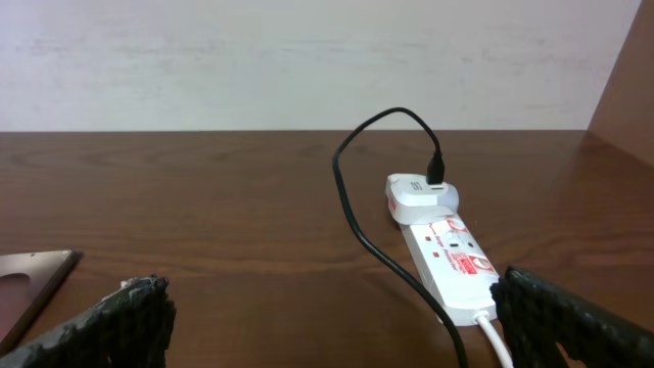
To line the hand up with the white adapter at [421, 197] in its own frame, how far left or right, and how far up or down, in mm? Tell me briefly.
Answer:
Go 100 mm right and 86 mm down.
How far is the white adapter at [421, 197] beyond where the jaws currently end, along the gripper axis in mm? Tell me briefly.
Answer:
About 236 mm along the axis.
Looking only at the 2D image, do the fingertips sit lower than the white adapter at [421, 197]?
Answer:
Yes.
